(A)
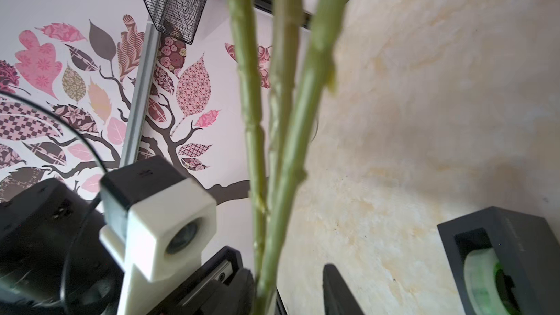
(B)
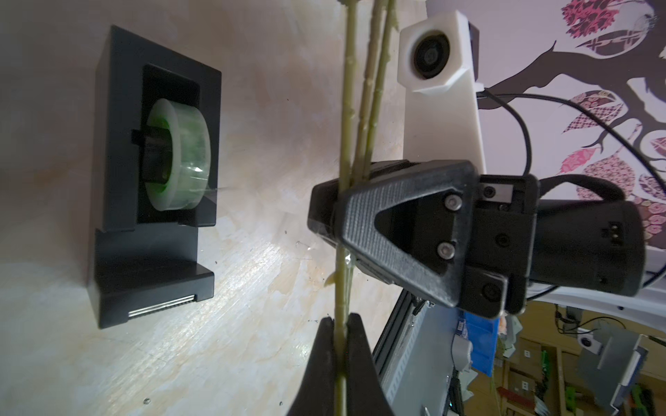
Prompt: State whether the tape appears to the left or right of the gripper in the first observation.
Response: right

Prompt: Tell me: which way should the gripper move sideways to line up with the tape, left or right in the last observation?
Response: left

